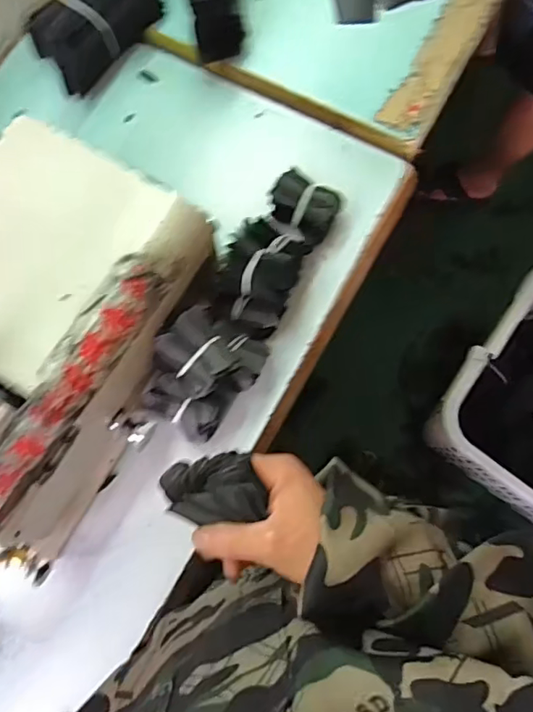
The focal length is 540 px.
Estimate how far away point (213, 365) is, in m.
0.51
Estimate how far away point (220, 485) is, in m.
0.33
